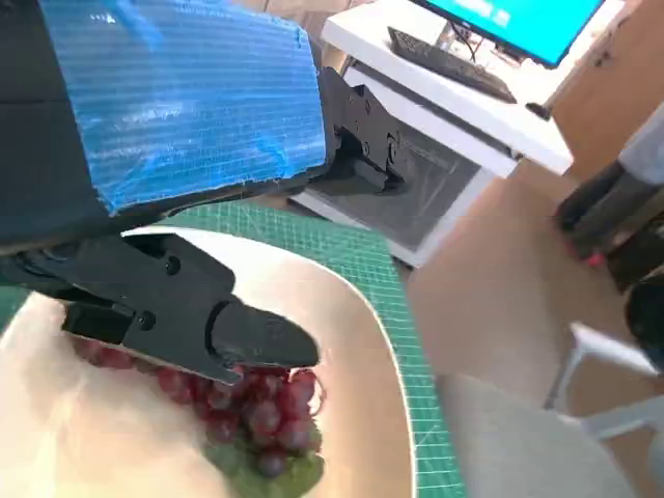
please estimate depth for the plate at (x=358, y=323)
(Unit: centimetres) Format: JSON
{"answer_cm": 32}
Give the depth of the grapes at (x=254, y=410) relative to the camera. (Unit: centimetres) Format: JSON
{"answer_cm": 24}
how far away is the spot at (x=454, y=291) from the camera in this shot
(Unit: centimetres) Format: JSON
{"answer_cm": 182}
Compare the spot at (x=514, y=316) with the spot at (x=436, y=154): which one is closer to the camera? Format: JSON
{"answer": "spot at (x=436, y=154)"}
